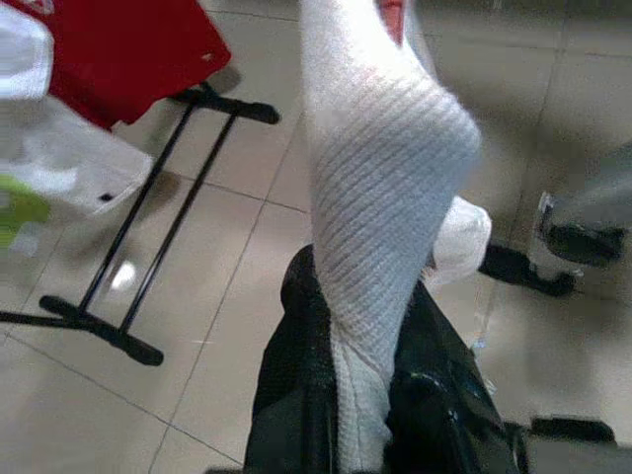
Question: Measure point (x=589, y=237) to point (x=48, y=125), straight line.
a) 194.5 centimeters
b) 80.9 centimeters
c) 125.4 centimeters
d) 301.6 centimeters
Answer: b) 80.9 centimeters

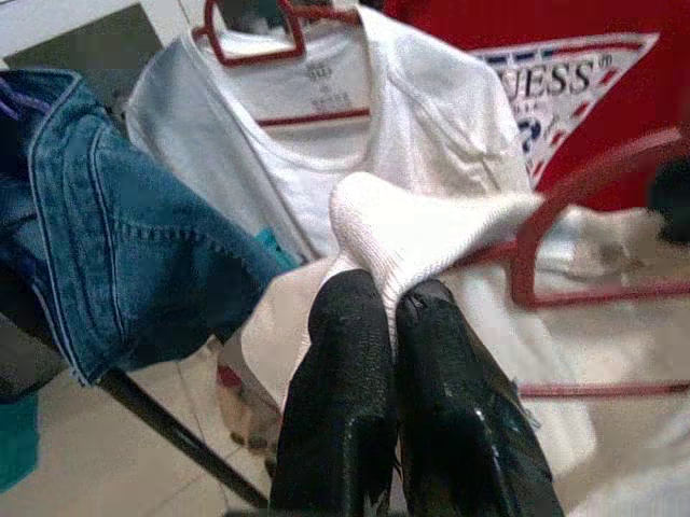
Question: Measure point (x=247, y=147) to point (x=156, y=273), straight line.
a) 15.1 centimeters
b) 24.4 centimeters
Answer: a) 15.1 centimeters

